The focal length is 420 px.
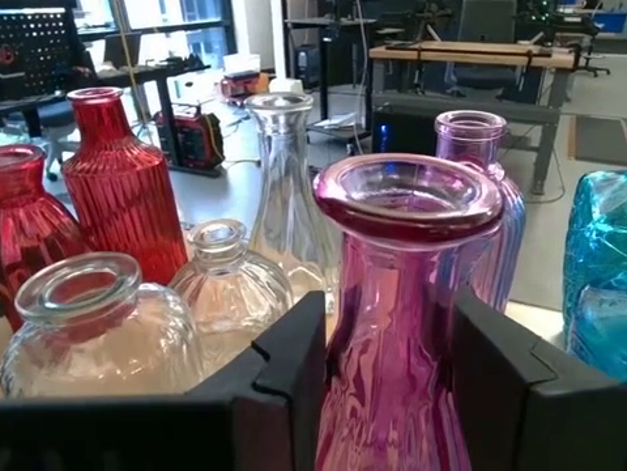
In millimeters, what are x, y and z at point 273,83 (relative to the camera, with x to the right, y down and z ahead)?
(-447, -1743, 4897)

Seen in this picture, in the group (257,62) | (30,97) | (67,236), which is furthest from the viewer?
(257,62)

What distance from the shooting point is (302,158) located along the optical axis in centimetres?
23.4

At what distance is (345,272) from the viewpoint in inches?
3.40

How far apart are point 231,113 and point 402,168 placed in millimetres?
4745

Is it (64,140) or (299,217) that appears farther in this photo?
(64,140)

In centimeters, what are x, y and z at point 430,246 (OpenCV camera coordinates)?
(2.0, 0.2, 7.1)

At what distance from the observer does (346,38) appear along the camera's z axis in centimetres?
325.8

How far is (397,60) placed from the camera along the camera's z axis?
295.1 cm

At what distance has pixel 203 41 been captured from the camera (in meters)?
4.781

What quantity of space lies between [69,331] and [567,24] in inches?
126.60

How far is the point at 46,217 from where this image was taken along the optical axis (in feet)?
0.738

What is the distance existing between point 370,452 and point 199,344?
0.296 ft

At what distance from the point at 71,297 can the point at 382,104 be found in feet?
9.532

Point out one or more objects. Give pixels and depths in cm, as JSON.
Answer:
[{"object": "pink-purple vase", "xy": [408, 263], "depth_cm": 7.7}]

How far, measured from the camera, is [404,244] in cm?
7.2

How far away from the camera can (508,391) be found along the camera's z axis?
0.066 m

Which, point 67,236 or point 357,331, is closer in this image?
point 357,331
